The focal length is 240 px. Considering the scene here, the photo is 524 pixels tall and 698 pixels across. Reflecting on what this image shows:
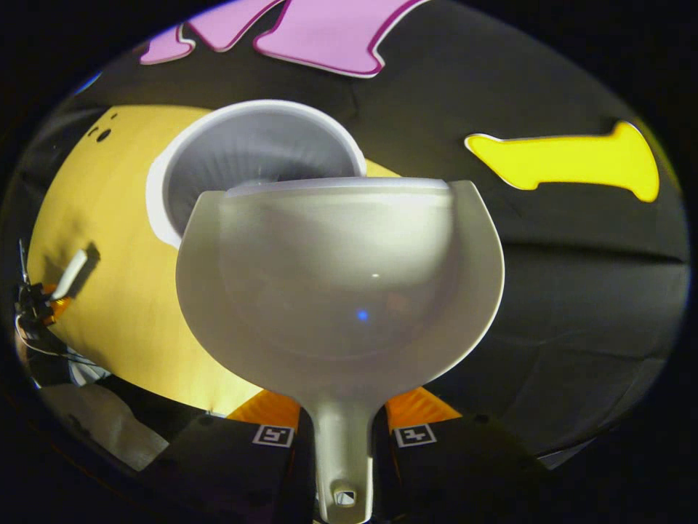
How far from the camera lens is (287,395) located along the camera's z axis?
0.320 ft

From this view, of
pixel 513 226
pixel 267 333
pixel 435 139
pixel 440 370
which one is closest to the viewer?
pixel 440 370

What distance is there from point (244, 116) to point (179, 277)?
236mm

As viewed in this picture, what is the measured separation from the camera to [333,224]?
16.4 centimetres

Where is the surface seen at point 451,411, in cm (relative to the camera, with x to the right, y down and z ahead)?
(4.8, 7.7, 7.8)

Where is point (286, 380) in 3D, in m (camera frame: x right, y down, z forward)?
(-0.034, 0.074, 0.109)

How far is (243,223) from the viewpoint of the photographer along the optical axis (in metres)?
0.160

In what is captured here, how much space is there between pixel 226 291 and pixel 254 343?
0.159 ft

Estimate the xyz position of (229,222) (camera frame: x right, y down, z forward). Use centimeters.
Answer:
(-9.1, -3.5, 15.9)

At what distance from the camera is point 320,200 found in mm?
158

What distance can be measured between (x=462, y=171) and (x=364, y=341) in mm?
405

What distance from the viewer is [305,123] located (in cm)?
24.6

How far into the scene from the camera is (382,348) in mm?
144

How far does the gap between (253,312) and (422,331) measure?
0.388ft

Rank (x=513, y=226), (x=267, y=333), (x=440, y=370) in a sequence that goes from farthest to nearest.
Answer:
(x=513, y=226) > (x=267, y=333) > (x=440, y=370)

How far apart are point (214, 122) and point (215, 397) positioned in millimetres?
560

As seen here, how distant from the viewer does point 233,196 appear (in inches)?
6.10

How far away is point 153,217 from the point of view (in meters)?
0.160

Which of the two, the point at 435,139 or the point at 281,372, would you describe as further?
the point at 435,139

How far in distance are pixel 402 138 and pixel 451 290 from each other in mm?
337

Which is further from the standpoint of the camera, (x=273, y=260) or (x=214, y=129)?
(x=214, y=129)

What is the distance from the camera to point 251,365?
0.111 metres

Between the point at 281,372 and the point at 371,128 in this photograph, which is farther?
the point at 371,128
